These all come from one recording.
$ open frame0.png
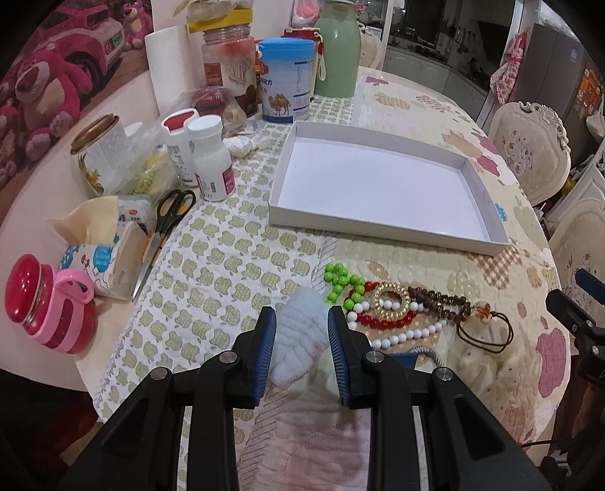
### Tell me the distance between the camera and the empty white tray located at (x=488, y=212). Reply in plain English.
Looks like 286 mm.

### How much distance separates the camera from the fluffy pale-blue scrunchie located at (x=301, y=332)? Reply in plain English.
That's 176 mm.

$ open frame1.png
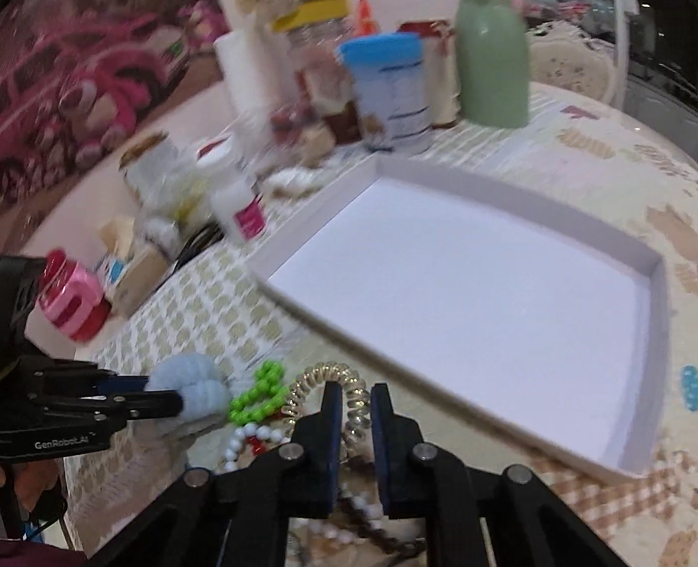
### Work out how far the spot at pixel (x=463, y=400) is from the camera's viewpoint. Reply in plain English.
Looks like 149 mm.

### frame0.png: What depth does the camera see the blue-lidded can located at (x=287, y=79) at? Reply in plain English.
The camera is 326 mm from the blue-lidded can located at (x=287, y=79).

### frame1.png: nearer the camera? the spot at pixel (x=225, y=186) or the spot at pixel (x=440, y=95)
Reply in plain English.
It looks like the spot at pixel (x=225, y=186) is nearer.

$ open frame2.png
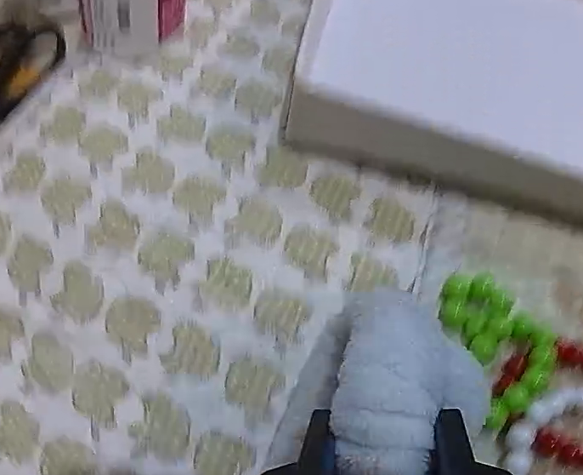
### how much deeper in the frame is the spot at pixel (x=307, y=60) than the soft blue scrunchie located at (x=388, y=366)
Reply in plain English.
About 87 mm further away.

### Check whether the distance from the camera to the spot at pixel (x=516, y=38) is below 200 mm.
no

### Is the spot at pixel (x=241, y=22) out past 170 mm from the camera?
yes

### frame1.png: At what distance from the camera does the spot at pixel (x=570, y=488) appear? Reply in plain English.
The camera is 118 mm from the spot at pixel (x=570, y=488).

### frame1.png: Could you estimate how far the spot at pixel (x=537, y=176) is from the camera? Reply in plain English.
I'd estimate 316 mm.

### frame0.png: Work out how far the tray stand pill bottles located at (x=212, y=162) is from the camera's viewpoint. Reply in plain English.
Roughly 243 mm.

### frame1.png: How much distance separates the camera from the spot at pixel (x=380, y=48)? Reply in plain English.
Estimated at 284 mm.

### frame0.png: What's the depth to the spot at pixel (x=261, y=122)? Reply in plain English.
Roughly 410 mm.

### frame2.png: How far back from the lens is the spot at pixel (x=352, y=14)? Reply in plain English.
Roughly 249 mm.

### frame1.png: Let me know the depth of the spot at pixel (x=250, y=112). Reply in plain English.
Somewhere near 385 mm.

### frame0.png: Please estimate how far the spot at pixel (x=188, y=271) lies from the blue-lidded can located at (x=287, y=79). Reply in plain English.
They're about 353 mm apart.

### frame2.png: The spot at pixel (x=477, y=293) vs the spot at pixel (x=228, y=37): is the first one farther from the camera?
no

